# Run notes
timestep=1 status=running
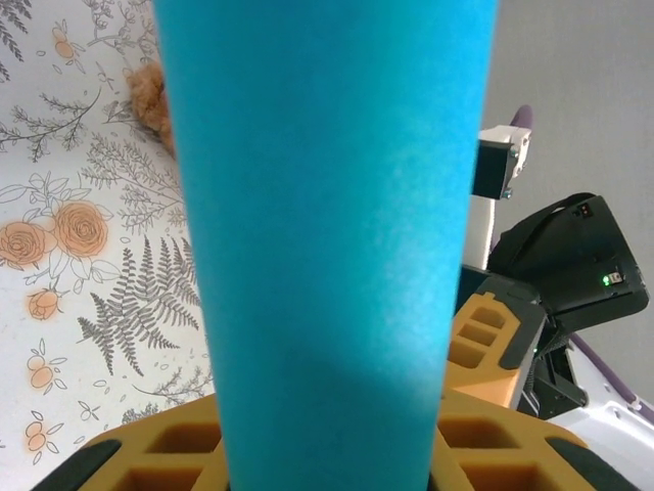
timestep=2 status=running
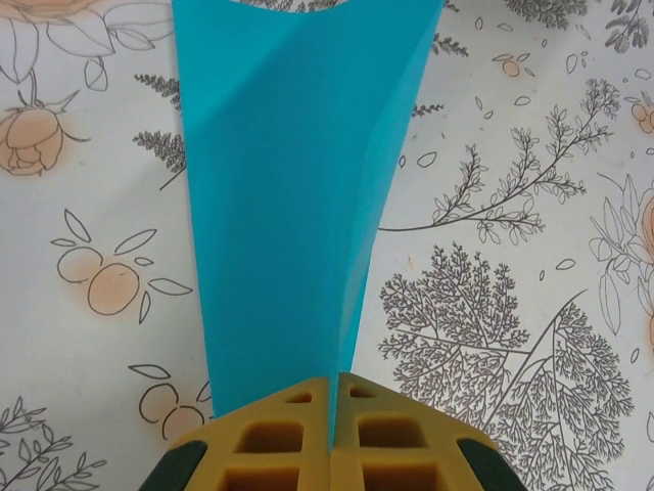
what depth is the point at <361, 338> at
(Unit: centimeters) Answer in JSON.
{"result_cm": 11}

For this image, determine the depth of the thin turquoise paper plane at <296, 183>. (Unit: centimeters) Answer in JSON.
{"result_cm": 12}

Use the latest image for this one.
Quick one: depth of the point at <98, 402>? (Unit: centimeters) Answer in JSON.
{"result_cm": 9}

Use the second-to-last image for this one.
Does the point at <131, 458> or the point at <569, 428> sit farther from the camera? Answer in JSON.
{"result": "point at <569, 428>"}

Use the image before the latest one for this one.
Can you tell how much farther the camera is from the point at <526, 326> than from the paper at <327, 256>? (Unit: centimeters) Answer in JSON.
{"result_cm": 9}

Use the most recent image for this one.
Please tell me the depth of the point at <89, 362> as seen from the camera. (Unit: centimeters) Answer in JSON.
{"result_cm": 9}

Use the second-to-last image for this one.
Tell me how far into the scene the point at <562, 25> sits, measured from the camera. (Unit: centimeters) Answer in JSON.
{"result_cm": 59}

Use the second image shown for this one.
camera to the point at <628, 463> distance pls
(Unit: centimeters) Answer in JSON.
{"result_cm": 12}

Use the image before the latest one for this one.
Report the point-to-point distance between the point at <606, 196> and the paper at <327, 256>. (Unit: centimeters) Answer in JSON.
{"result_cm": 71}

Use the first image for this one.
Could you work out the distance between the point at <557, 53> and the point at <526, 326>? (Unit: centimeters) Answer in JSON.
{"result_cm": 63}

